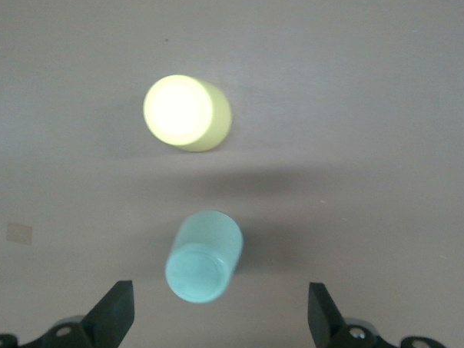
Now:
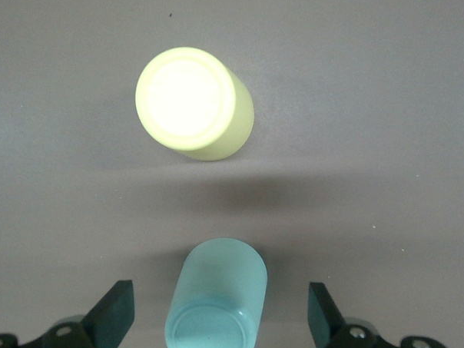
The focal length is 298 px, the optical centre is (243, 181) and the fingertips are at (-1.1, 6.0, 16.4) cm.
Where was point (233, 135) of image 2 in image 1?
[214, 134]
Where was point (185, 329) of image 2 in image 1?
[180, 269]
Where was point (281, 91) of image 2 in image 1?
[251, 99]
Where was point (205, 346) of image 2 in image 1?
[194, 279]
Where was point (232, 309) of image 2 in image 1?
[212, 255]
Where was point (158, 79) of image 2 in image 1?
[159, 97]
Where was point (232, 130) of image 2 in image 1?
[212, 130]
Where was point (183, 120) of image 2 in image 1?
[177, 125]
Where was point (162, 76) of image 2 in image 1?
[162, 95]
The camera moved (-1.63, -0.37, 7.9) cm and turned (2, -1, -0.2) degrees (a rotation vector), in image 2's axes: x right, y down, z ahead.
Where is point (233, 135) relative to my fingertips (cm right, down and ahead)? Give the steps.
Match in image 1: (214, 134)
Lens distortion: small, but the shift is too small to rely on once the turn is undone
Depth by eye ~ 19.2 cm
Right of the camera = (x - centre x) * depth / focal length = (233 - 243) * 19.2 / 298 = -0.6 cm
Down from the camera = (y - centre y) * depth / focal length = (135 - 181) * 19.2 / 298 = -3.0 cm
Offset = (right, down, depth) - fingertips = (-0.6, -3.0, 19.2) - (-1.1, 6.0, 16.4) = (0.5, -9.0, 2.8) cm
Between the fingers? no
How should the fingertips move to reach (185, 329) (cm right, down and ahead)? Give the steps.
Match in image 1: (180, 269)
Lens distortion: small
With the camera's turn undone = (180, 269) rotated by (-2, 1, 0.2) degrees = (184, 280)
Disparity in y = 280 - 329 = -49 px
Pixels from centre = 280 - 181 = 99 px
Depth = (focal length * move down - pixels from centre * move ahead) / disparity = (298 * (-0.37) - 99 * 7.9) / (-49) = (-110.26 - 782.1) / (-49) = -892.36 / (-49) = 18.2 cm
Right of the camera = (x - centre x) * depth / focal length = (185 - 243) * 18.2 / 298 = -3.5 cm
Down from the camera = (y - centre y) * depth / focal length = (329 - 181) * 18.2 / 298 = 9.0 cm
Offset = (right, down, depth) - fingertips = (-3.5, 9.0, 18.2) - (-1.1, 6.0, 16.4) = (-2.4, 3.0, 1.8) cm
Between the fingers? no
